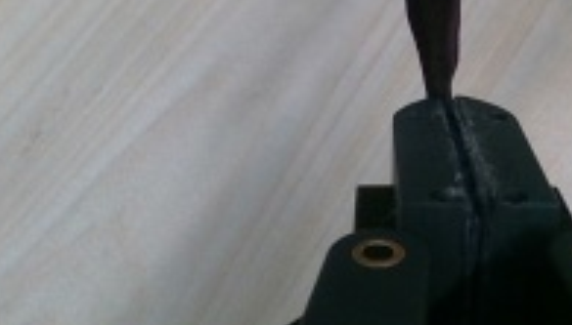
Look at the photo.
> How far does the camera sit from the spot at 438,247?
3.3 inches
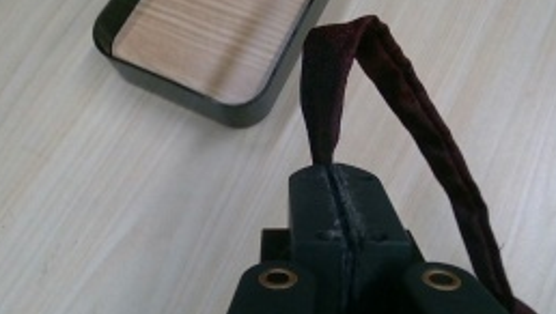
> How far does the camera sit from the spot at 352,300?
3.3 inches
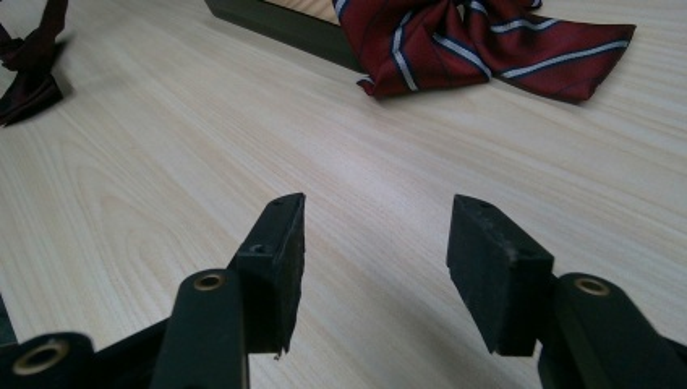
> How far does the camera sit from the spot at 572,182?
6.0 inches
